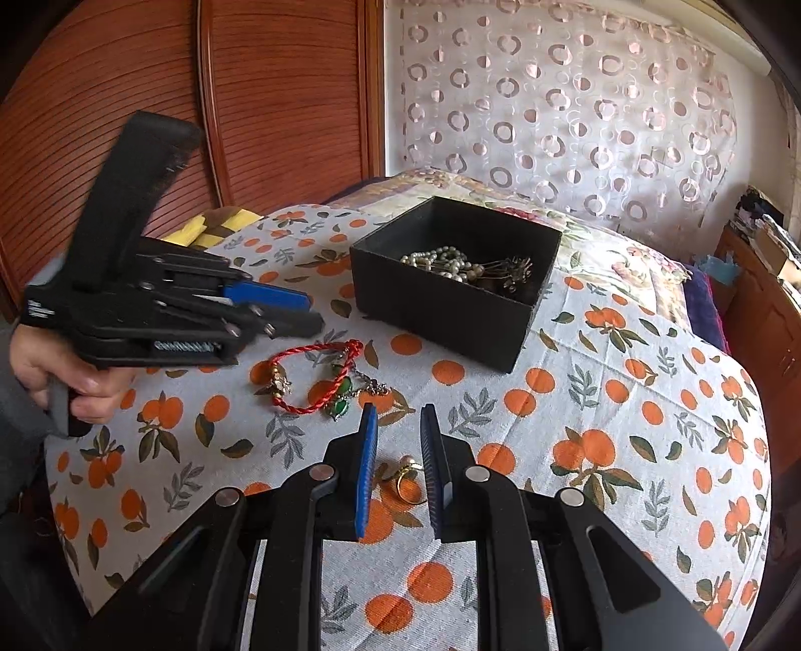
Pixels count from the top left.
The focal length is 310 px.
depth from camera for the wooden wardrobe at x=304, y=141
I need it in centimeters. 91.0cm
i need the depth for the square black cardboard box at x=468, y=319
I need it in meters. 0.182m
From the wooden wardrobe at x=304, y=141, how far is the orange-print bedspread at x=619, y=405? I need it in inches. 45.9in
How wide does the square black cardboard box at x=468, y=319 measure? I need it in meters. 0.133m
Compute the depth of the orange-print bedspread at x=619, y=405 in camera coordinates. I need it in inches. 6.7in
